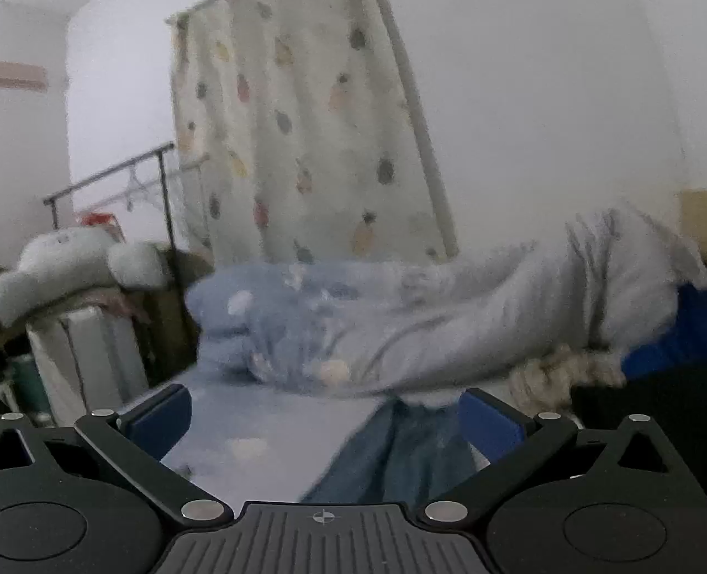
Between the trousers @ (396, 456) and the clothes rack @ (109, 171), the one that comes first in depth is the trousers.
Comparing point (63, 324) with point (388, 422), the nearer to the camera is point (388, 422).
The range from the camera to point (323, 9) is 4.8 feet.
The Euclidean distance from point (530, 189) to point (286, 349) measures 3.3 feet.
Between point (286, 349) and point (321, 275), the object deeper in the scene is point (321, 275).
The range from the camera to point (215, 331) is 4.1 feet.
